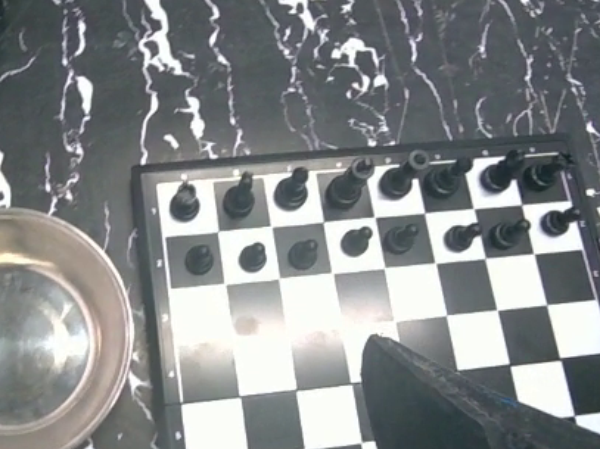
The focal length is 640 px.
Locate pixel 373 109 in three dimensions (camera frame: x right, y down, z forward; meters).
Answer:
(0.046, -0.075, 0.443)

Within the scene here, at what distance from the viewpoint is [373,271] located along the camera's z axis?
38.7cm

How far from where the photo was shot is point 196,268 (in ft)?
1.184

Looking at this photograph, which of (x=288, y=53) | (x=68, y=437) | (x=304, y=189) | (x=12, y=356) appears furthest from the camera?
(x=288, y=53)

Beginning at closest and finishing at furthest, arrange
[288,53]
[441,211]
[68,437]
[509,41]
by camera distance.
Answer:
1. [68,437]
2. [441,211]
3. [288,53]
4. [509,41]

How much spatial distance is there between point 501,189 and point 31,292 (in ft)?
0.959

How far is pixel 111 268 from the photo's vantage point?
12.84 inches

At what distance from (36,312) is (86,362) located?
42 millimetres

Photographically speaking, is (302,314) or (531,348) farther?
(531,348)

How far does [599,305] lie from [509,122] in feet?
0.433

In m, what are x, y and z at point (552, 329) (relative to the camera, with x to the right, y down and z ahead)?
(0.145, 0.063, 0.403)

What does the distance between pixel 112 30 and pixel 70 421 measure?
25.5 cm

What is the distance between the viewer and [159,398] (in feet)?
1.108

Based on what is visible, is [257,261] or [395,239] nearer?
[257,261]

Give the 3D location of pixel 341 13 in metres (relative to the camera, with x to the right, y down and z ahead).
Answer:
(0.026, -0.144, 0.462)

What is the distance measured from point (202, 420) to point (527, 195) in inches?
9.61

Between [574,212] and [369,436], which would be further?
[574,212]

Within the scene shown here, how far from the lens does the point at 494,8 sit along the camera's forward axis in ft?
1.615

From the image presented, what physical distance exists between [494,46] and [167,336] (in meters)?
0.306

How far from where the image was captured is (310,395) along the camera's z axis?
0.355 metres

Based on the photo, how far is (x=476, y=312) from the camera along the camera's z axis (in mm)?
394

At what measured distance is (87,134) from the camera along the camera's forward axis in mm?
391

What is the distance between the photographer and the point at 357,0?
46.8 cm
